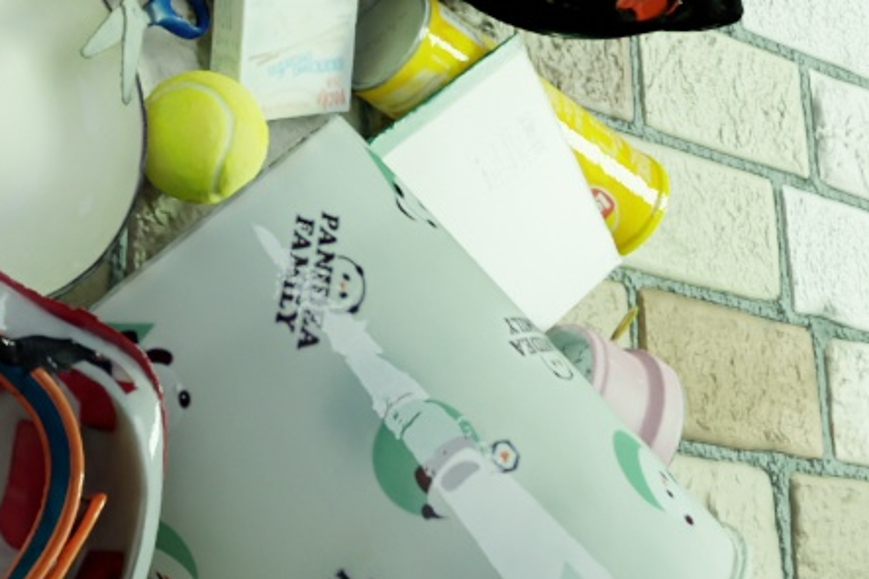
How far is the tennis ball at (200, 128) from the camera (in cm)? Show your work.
Edge pixels: (206, 70), (206, 204)
True span ≈ 6.6 cm
Apparent span = 204 - 70 = 134 px
Focal length ≈ 1800 px
Depth = focal length × true span / apparent span = 1800 × 6.6 / 134 = 88.7 cm
